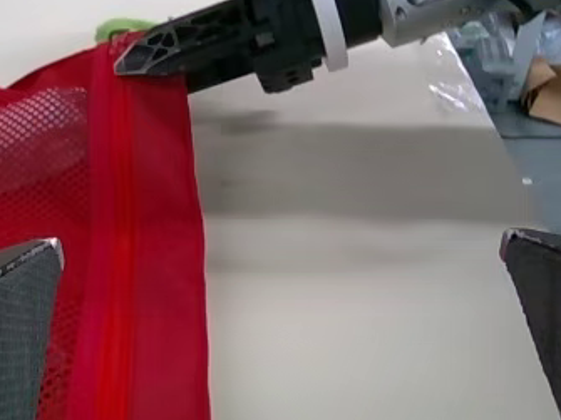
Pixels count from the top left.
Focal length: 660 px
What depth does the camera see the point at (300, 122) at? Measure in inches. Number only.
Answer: 14.5
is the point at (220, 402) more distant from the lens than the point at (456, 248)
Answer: nope
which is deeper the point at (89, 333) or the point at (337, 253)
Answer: point at (337, 253)
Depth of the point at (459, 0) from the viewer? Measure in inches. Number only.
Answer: 12.1
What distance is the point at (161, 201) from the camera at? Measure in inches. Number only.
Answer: 11.6
